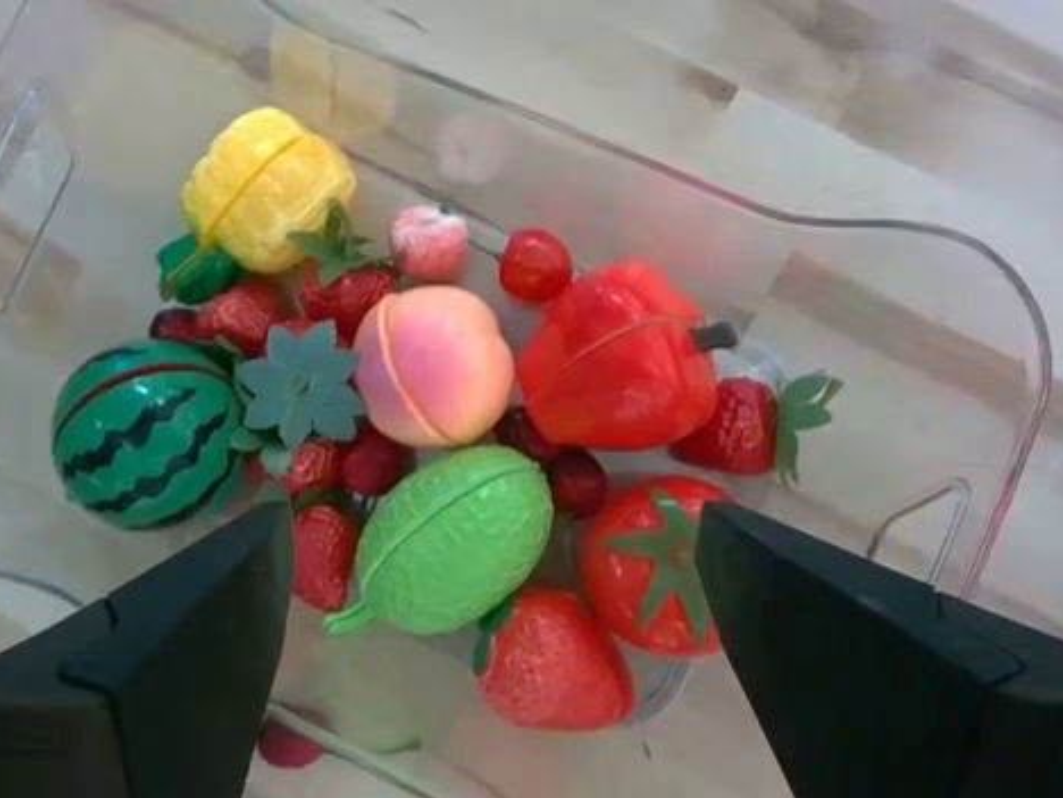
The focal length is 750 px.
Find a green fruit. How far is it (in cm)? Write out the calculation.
Pixel: (455, 539)
Edge pixels: (416, 632), (492, 445)
Apparent span = √((492 − 416)² + (632 − 445)²) = 202 px
Real span ≈ 6.3 cm
Distance = focal length × real span ÷ apparent span = 750 × 6.3 ÷ 202 = 23.4 cm
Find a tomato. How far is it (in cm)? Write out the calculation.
Pixel: (659, 560)
Edge pixels: (646, 652), (653, 481)
Apparent span = √((653 − 646)² + (652 − 481)²) = 171 px
Real span ≈ 5.0 cm
Distance = focal length × real span ÷ apparent span = 750 × 5.0 ÷ 171 = 21.9 cm
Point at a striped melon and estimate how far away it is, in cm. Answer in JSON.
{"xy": [148, 433], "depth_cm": 22.2}
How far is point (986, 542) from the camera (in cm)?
24.8
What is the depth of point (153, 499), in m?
0.227
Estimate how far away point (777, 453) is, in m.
0.231
